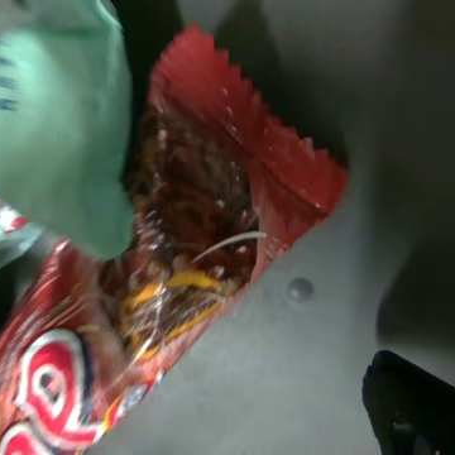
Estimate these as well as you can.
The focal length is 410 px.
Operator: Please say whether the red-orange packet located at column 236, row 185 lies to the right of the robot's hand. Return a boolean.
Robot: True
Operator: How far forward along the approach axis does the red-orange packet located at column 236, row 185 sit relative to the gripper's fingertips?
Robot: 9 millimetres.
